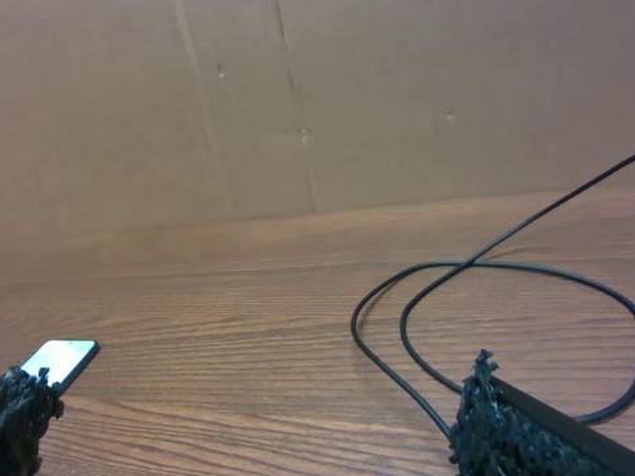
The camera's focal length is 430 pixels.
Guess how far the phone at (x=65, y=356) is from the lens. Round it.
0.45 meters
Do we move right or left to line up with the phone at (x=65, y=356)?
Left
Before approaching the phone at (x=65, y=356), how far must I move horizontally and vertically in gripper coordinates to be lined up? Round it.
Left 0.20 meters / down 0.23 meters
